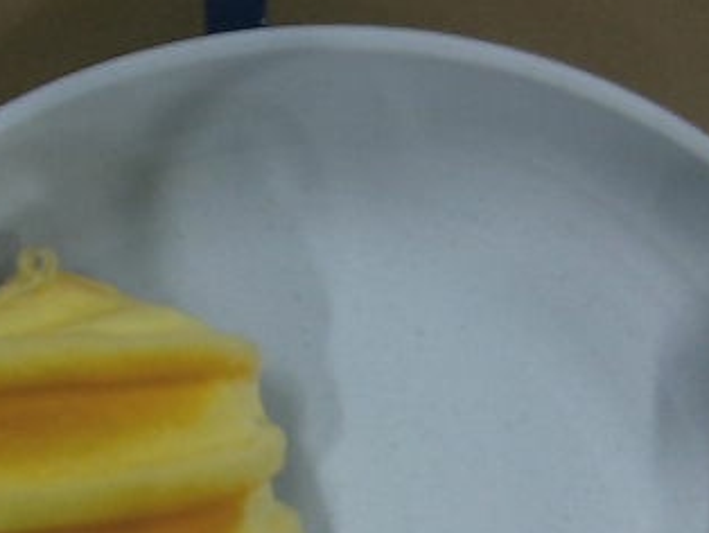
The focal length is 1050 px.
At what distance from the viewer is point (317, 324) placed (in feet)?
0.589

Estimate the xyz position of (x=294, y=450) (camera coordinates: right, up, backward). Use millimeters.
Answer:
(-11, -33, -186)

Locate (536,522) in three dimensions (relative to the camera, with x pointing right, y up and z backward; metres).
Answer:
(0.033, -0.046, -0.193)

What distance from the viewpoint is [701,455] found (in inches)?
7.56

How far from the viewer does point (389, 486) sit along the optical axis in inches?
7.43

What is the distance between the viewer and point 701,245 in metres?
0.170

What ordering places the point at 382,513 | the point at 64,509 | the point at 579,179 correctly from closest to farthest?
1. the point at 64,509
2. the point at 579,179
3. the point at 382,513

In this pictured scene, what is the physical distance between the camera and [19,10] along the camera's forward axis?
164 millimetres

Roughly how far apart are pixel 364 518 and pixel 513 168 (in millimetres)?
69

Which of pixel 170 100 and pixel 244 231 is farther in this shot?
pixel 244 231

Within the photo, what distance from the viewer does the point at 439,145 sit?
0.163 metres

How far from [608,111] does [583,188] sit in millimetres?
22

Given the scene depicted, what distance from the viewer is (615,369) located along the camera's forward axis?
18.6 cm

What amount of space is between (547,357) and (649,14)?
58 millimetres

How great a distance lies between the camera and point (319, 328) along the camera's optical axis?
180mm

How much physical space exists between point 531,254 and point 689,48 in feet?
0.132

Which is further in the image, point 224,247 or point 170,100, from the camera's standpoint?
point 224,247

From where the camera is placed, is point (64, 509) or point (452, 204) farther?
point (452, 204)

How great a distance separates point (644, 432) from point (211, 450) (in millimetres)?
82

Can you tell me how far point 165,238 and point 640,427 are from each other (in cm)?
8.9

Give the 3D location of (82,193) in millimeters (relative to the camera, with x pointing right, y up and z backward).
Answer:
(-42, 11, -159)

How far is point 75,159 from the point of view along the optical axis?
0.152 metres

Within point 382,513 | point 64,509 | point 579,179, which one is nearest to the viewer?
point 64,509
